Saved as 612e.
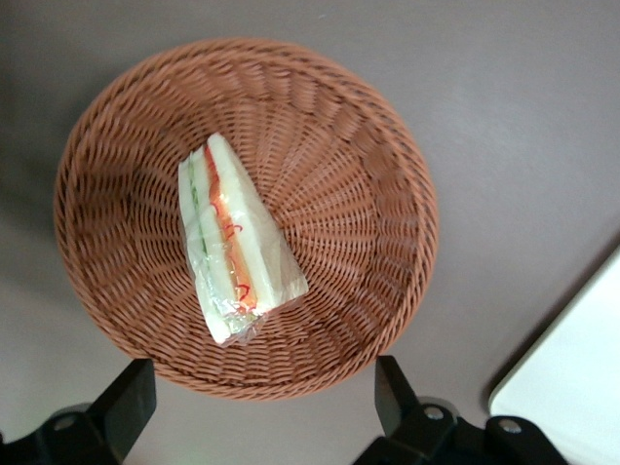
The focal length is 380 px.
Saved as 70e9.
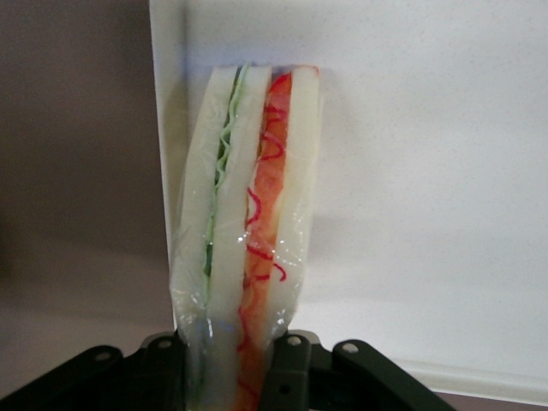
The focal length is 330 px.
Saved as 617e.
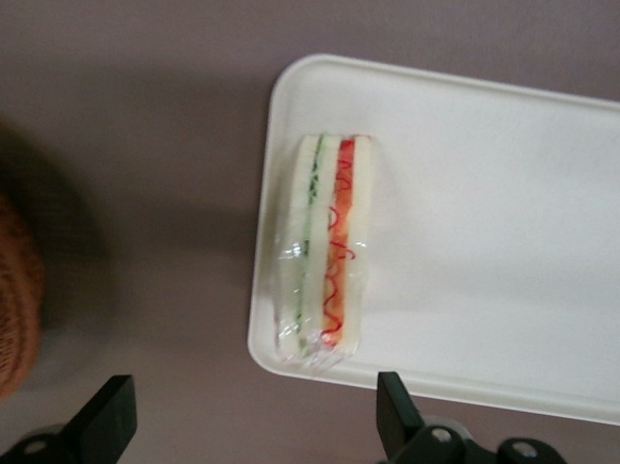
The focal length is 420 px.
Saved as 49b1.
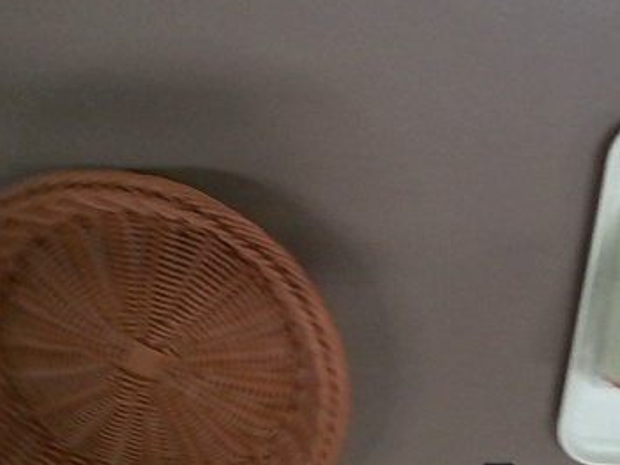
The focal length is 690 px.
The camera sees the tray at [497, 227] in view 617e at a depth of 30.9 cm.
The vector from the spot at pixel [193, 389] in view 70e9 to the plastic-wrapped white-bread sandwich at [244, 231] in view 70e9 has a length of 5.7 cm.
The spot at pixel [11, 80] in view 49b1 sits 46.0 cm from the camera.
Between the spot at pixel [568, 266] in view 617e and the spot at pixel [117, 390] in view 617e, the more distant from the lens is the spot at pixel [568, 266] in view 617e.
